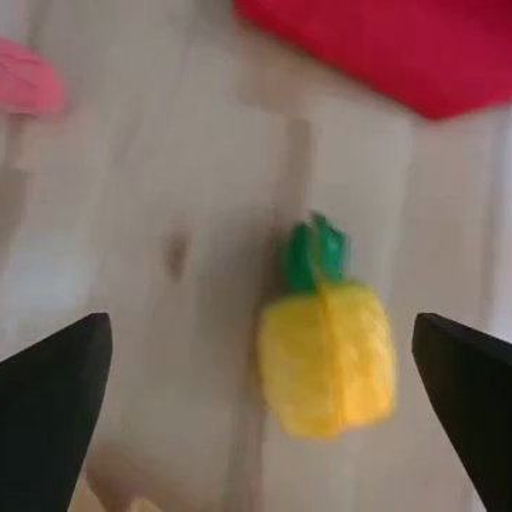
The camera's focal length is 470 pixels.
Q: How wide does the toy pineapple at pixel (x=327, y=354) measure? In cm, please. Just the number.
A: 4.5
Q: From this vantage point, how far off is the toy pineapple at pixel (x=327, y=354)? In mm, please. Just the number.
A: 152
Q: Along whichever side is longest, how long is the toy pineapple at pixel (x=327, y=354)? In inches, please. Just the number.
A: 3.0
